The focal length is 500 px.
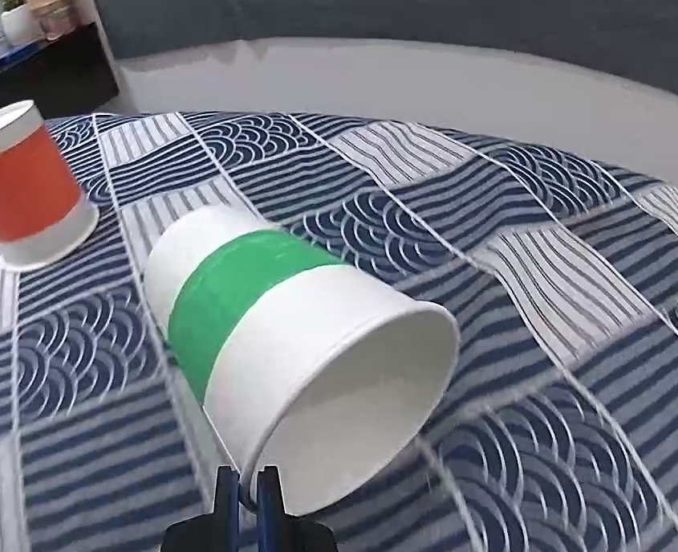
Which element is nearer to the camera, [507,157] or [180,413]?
[180,413]

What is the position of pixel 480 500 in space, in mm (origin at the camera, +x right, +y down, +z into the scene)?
(49, 70, 146)

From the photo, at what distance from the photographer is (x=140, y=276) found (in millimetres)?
241

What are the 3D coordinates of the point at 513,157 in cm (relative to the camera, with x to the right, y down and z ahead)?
(11.5, -7.9, 30.3)

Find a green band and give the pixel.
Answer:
[225, 295]

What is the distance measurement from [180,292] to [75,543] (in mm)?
98

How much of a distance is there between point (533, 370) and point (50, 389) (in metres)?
0.21

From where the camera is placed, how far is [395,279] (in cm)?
22.8

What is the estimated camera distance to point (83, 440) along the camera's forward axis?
0.549 feet

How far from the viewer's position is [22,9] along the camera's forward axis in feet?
1.87

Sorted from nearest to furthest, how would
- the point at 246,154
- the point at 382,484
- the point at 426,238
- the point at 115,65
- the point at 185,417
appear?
the point at 382,484
the point at 185,417
the point at 426,238
the point at 246,154
the point at 115,65

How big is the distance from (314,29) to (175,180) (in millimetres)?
347

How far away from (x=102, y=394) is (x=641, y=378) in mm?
229

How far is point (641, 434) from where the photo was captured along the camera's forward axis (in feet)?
0.52

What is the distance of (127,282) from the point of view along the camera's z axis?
24.0cm

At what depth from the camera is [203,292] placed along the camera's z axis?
0.12 meters

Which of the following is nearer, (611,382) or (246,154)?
(611,382)

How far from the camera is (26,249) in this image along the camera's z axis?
0.25 metres
